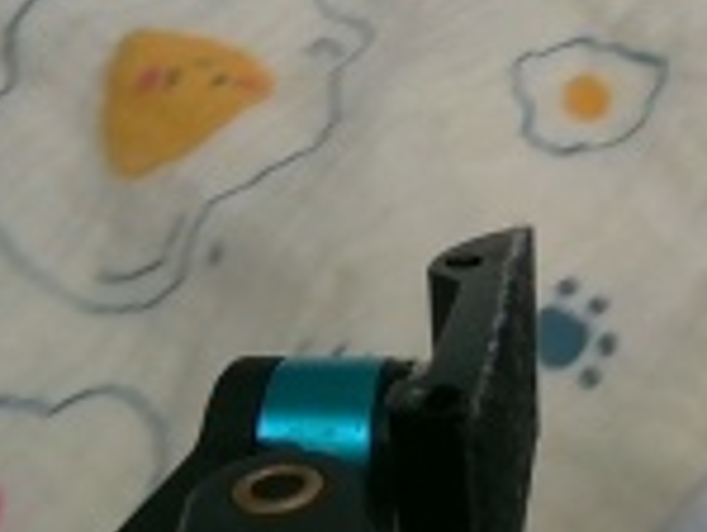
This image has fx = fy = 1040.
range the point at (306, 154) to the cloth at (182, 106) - 0.03 m
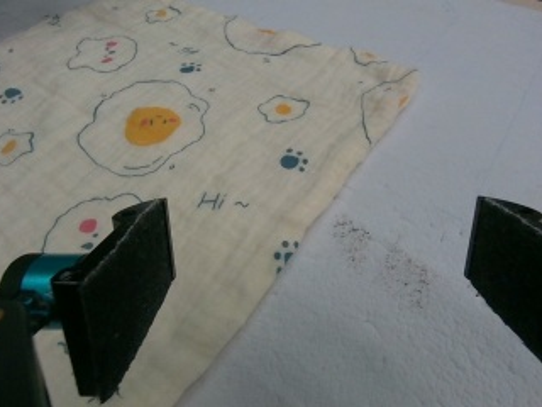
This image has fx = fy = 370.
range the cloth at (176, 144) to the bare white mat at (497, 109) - 0.19 m
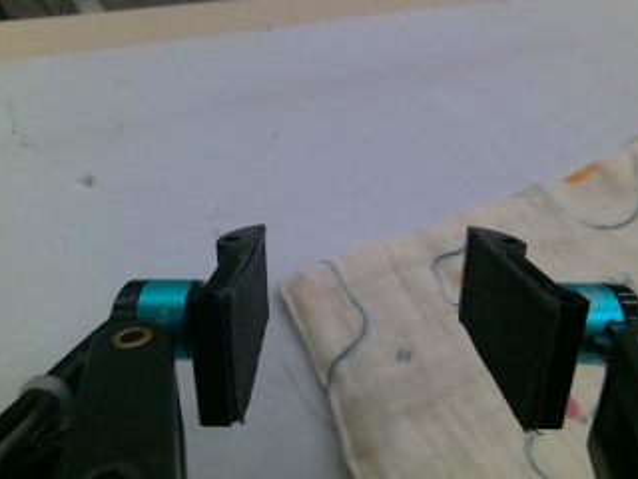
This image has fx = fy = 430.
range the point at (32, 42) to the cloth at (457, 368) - 0.26 m
